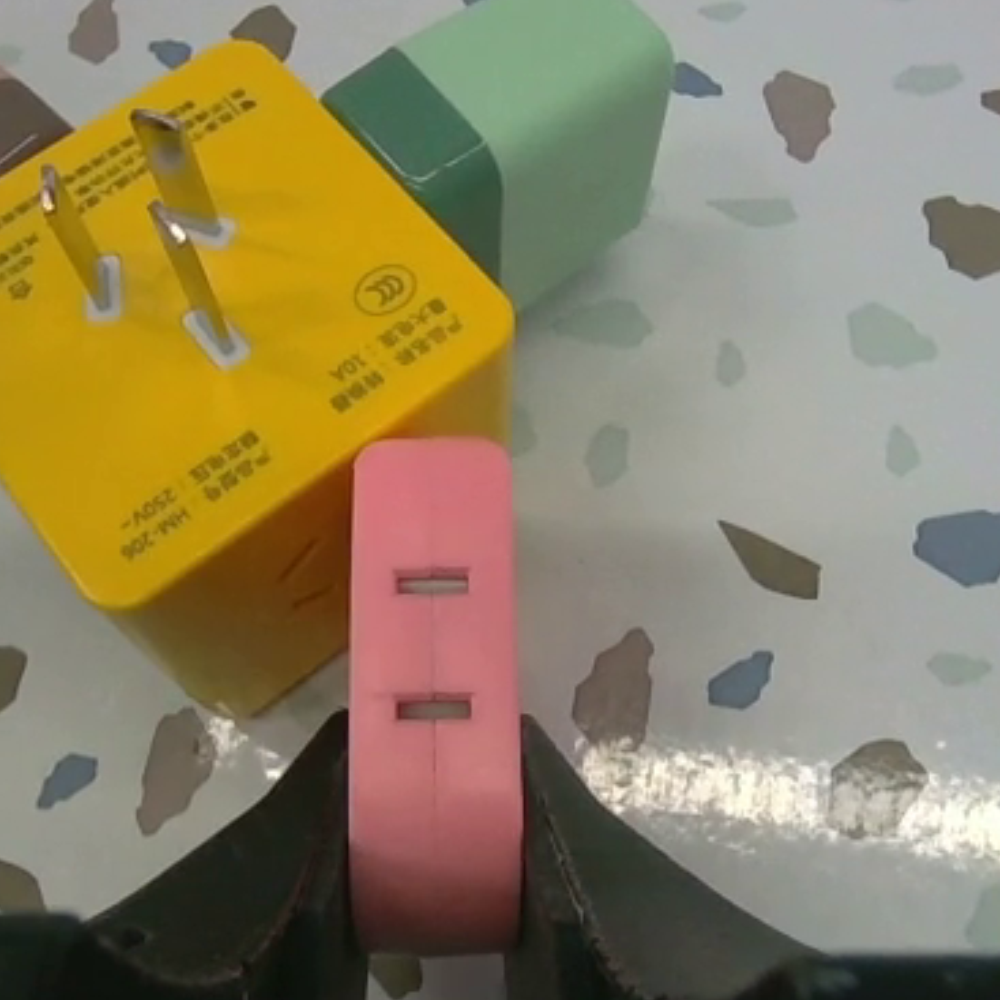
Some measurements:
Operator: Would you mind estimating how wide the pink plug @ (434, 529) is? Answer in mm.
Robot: 18 mm
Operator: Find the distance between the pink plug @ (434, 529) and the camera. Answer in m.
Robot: 0.113 m
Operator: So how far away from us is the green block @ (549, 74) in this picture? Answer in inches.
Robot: 5.6 in
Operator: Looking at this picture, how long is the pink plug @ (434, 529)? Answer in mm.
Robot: 55 mm
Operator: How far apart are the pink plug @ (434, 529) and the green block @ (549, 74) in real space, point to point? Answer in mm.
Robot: 71 mm
